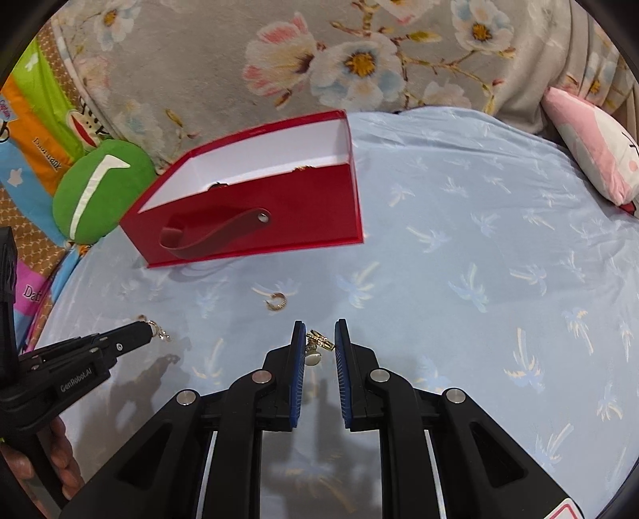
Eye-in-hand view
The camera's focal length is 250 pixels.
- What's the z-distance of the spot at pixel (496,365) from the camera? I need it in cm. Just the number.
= 14.4
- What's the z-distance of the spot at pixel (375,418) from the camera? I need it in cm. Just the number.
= 6.5
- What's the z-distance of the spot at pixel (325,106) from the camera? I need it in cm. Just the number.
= 50.0
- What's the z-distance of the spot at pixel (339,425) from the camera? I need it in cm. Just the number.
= 14.6
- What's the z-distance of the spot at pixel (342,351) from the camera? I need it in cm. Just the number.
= 9.6
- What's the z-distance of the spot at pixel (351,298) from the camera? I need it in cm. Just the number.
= 21.7
